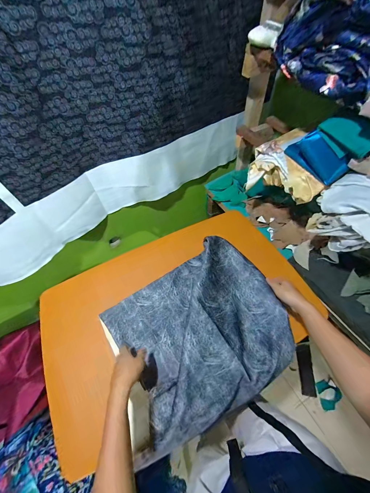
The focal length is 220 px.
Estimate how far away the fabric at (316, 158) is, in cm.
58.3
